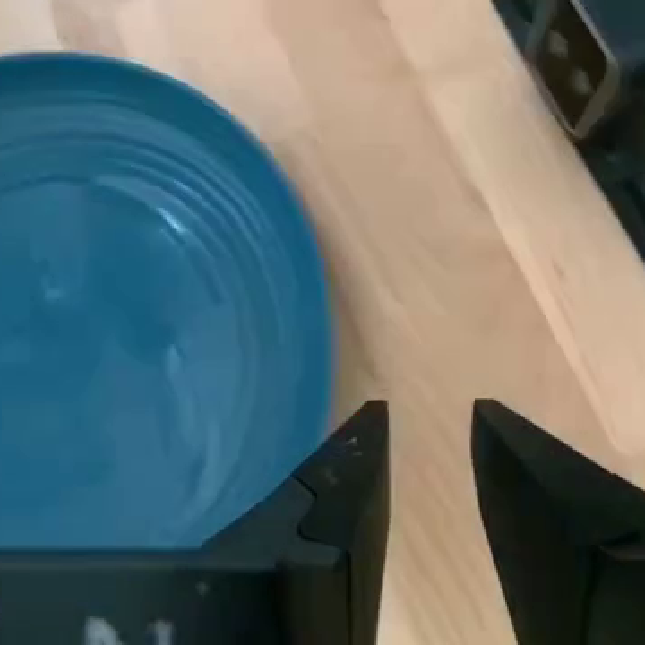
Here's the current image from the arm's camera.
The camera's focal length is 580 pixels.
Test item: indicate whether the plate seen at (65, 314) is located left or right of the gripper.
left
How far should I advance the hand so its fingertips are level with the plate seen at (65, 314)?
12.8 cm
